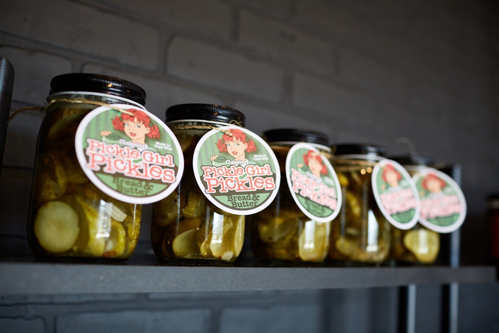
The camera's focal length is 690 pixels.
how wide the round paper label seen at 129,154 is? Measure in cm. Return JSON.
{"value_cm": 8}
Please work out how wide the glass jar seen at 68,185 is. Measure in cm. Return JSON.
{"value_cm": 8}
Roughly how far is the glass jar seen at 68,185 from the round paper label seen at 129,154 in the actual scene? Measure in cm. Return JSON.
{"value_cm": 5}
